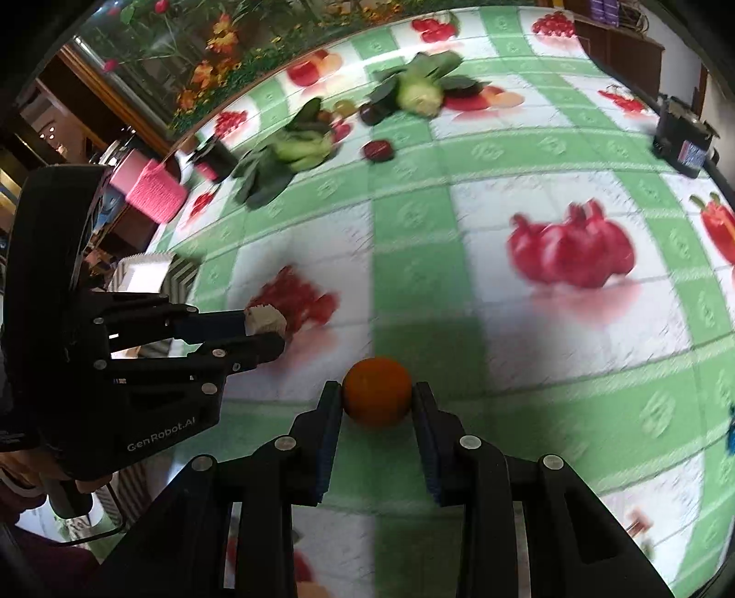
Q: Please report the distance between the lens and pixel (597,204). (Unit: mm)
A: 134
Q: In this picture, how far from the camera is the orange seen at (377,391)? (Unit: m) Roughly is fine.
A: 0.11
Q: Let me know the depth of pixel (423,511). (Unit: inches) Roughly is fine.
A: 4
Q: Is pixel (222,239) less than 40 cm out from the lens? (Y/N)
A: Y
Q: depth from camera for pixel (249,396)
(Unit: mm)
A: 175
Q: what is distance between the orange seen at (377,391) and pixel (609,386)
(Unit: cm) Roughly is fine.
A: 12
